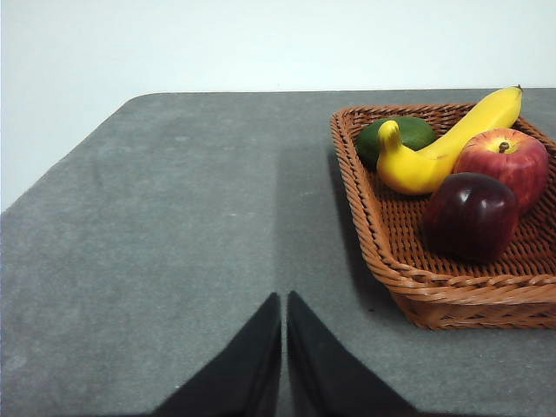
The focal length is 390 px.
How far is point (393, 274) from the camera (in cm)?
21.7
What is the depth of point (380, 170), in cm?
34.1
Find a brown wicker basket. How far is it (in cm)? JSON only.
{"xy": [440, 291], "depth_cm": 20.7}
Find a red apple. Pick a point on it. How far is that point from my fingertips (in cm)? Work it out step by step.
Where the fingertips would meet: pixel (287, 303), depth: about 12.3 cm
Red apple: pixel (472, 213), depth: about 26.5 cm
Ahead = object depth - fingertip depth = 26.5 - 12.3 = 14.2 cm
Right of the fingertips: about 12.5 cm
Down from the fingertips: about -2.7 cm
Total distance = sqrt(ahead^2 + right^2 + down^2) = sqrt(14.2^2 + 12.5^2 + (-2.7)^2) = 19.1 cm
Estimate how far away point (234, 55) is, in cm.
67.5
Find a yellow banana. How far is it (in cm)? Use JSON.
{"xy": [412, 173], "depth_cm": 33.6}
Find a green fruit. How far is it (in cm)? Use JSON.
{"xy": [418, 134], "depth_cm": 39.5}
